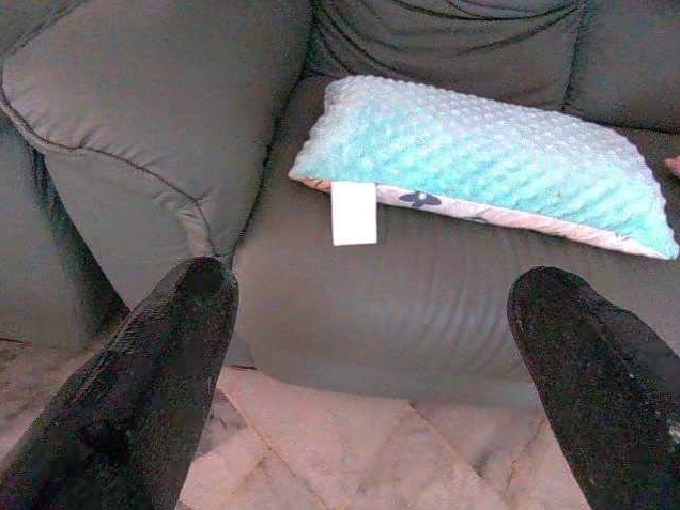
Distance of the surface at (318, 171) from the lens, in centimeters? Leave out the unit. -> 46.0
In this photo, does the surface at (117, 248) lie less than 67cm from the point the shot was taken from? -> Yes.
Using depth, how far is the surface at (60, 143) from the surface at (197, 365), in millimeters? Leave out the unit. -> 390
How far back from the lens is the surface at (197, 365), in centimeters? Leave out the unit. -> 7.7
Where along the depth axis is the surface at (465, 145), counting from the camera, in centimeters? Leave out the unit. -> 47.3
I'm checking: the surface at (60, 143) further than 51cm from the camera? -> No.
